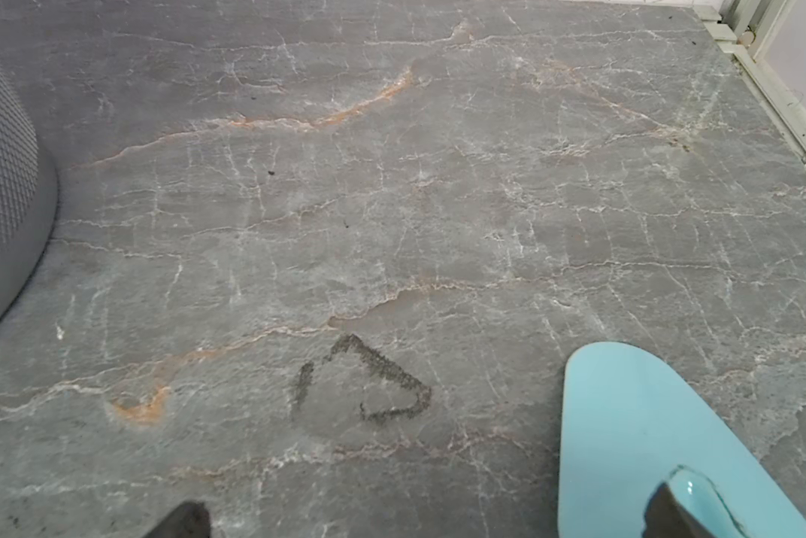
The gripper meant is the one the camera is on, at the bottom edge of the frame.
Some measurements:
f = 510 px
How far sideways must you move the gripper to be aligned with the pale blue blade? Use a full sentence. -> I need to move sideways to line up with the pale blue blade, and the move is 70 millimeters right.
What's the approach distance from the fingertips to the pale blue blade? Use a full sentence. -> The gripper's remaining advance to be level with the pale blue blade is 56 millimeters.
